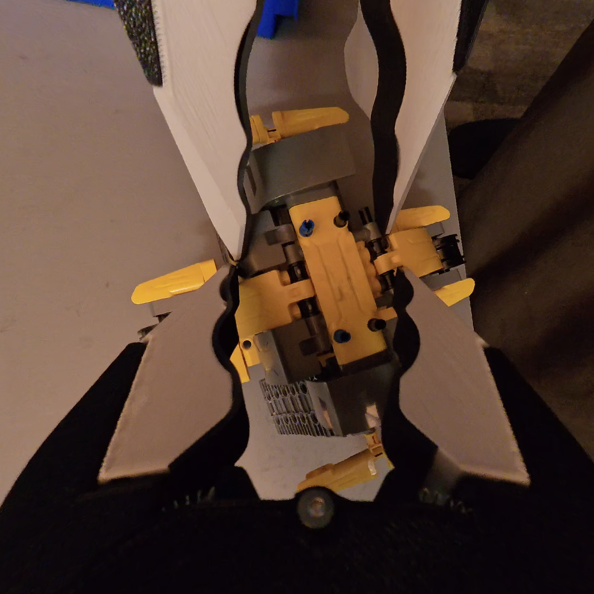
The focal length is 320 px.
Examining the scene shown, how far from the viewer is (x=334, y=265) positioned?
0.140m

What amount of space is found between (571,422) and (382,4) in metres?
0.247

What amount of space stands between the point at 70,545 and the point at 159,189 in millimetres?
254

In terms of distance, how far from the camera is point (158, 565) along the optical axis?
0.046 metres

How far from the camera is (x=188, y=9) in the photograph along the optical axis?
0.264ft

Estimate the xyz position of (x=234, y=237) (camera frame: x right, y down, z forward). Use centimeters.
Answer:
(-2.3, -2.2, 12.7)

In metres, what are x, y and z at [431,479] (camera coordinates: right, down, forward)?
(0.028, 0.038, 0.064)

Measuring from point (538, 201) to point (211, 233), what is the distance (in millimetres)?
250

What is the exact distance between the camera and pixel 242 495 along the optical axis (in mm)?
57

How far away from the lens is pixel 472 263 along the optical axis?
11.13 inches

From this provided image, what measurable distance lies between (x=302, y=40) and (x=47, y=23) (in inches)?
8.01

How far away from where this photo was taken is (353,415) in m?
0.133

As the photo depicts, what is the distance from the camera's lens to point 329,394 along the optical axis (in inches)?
5.25

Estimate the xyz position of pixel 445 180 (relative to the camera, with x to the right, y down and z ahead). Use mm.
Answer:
(138, -107, 290)

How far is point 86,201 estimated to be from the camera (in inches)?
10.12

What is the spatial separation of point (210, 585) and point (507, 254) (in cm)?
28.9

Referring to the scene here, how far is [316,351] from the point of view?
137mm
